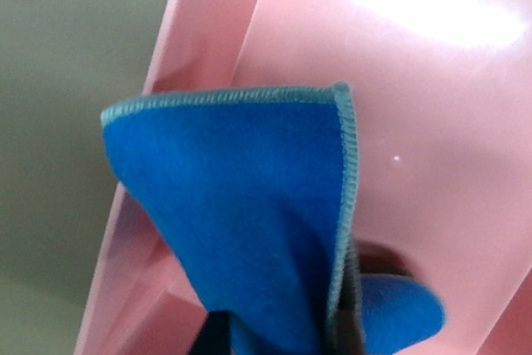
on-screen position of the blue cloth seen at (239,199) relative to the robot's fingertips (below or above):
above
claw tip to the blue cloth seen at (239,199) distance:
5.3 cm
